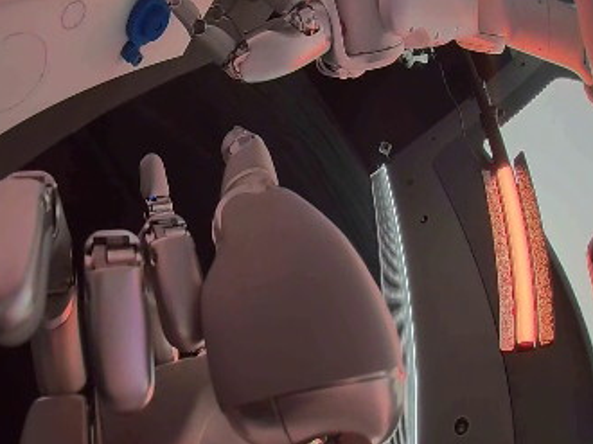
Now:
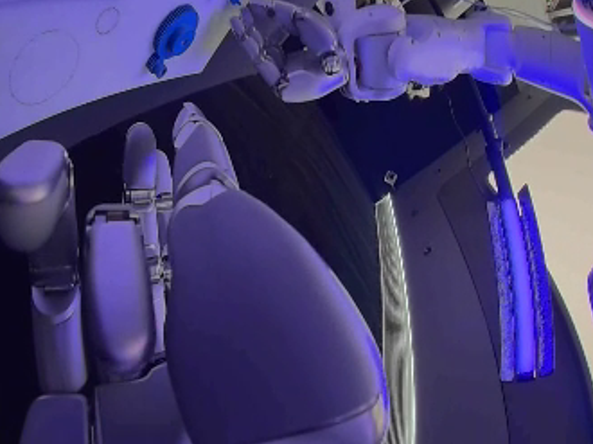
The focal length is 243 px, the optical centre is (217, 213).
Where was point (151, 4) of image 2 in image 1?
out of view
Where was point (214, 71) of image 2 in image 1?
[196, 52]
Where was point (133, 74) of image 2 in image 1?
[108, 65]
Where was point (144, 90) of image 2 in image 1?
[121, 80]
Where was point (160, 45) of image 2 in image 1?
[134, 33]
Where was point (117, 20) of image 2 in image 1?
[84, 13]
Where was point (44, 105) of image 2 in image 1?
[16, 109]
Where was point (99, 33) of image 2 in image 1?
[66, 28]
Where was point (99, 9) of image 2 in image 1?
[63, 5]
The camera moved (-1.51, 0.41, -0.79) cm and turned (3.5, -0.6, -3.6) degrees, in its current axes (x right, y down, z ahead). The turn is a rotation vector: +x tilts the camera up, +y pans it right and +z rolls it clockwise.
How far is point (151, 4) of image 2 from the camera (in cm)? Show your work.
In image 1: out of view, so can't triangulate
Depth by eye ≈ 19.8 cm
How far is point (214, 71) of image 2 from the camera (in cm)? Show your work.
In image 1: (196, 52)
Lens distortion: too large to triangulate
Depth by eye ≈ 48.5 cm
